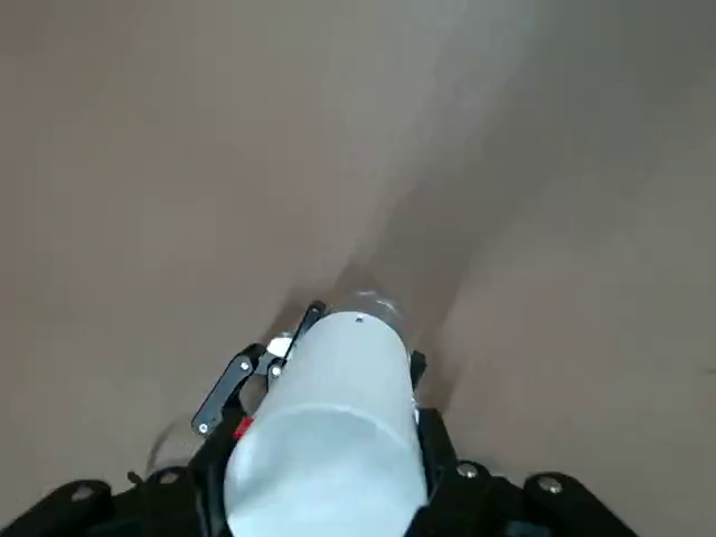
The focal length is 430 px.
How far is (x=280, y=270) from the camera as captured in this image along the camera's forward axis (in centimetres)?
30.7

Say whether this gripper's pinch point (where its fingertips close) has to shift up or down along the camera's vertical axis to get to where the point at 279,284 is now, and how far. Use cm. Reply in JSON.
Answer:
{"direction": "up", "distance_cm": 4.4}

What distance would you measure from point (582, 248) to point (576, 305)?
38 millimetres

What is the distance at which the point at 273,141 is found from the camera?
0.299 metres

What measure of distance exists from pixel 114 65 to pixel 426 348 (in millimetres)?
300

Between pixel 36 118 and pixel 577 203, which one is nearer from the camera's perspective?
pixel 577 203

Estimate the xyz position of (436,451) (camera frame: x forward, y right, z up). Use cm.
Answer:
(11.8, 2.1, -4.9)

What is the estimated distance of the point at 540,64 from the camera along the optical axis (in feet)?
0.898

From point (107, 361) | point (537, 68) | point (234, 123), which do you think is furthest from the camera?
point (107, 361)

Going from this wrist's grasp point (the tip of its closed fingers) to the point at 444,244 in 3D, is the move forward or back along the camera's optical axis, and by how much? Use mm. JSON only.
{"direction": "forward", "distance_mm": 135}

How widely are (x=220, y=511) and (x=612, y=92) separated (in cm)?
30.6

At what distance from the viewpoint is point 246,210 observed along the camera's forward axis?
12.06 inches

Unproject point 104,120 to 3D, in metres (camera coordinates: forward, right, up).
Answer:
(0.314, -0.186, 0.110)

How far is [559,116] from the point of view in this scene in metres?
0.275

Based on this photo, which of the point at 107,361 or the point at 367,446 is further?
the point at 107,361

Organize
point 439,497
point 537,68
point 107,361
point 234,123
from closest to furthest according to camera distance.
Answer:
point 439,497, point 537,68, point 234,123, point 107,361

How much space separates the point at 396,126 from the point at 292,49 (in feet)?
0.291

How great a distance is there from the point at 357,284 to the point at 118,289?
0.598 feet

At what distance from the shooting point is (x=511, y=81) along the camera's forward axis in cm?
27.7

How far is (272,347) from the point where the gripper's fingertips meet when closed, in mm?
127

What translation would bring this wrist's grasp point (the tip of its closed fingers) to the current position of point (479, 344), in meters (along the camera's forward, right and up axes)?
(0.138, 0.090, 0.005)

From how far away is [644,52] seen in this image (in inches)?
10.45

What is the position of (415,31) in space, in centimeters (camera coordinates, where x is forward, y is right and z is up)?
(28.1, 3.7, 15.6)

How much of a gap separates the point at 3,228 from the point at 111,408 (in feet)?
0.532

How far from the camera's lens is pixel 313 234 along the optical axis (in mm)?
302

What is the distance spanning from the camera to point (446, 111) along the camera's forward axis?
0.930ft
